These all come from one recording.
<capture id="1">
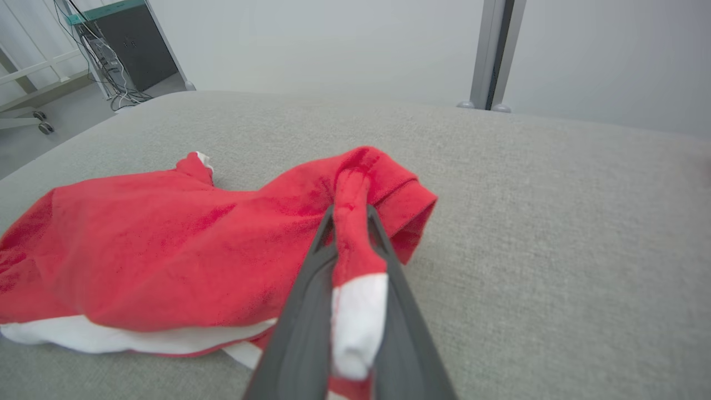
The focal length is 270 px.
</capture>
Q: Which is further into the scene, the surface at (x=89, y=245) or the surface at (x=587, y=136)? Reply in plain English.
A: Of the surface at (x=89, y=245) and the surface at (x=587, y=136), the more distant from the viewpoint is the surface at (x=587, y=136).
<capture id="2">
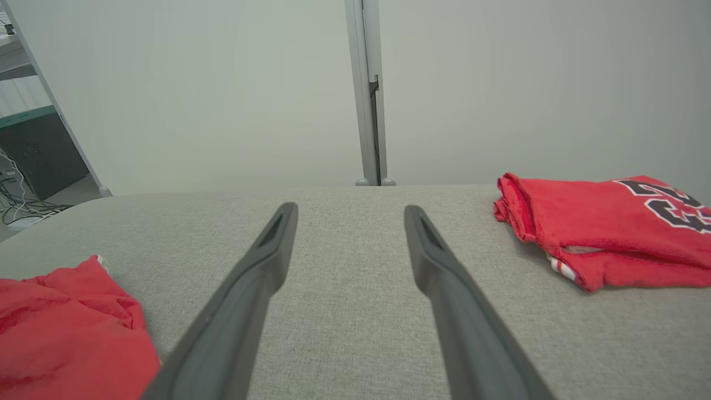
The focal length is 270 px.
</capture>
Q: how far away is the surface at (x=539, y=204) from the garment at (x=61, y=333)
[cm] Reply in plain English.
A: The actual distance between the garment at (x=61, y=333) and the surface at (x=539, y=204) is close to 43.1 centimeters.
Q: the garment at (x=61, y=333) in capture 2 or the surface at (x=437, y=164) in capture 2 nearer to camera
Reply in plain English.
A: Between the surface at (x=437, y=164) in capture 2 and the garment at (x=61, y=333) in capture 2, the nearer to the camera turns out to be the garment at (x=61, y=333) in capture 2.
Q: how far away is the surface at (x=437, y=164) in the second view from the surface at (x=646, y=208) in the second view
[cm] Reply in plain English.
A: The direct distance between the surface at (x=646, y=208) in the second view and the surface at (x=437, y=164) in the second view works out to 46.3 centimeters.
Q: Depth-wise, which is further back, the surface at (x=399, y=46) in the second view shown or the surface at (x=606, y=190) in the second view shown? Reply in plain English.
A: Of the surface at (x=399, y=46) in the second view shown and the surface at (x=606, y=190) in the second view shown, the one sitting further away is the surface at (x=399, y=46) in the second view shown.
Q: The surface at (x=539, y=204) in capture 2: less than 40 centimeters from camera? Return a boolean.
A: True
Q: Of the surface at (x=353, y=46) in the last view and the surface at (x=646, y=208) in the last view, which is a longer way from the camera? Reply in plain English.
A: Seen from the camera, of the surface at (x=353, y=46) in the last view and the surface at (x=646, y=208) in the last view the further one is the surface at (x=353, y=46) in the last view.
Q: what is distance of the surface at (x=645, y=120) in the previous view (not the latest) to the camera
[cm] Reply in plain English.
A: The estimated depth of the surface at (x=645, y=120) in the previous view (not the latest) from the camera is 46.8 centimeters.
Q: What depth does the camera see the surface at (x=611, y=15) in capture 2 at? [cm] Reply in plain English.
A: The distance between the lens and the surface at (x=611, y=15) in capture 2 is 49.4 centimeters.
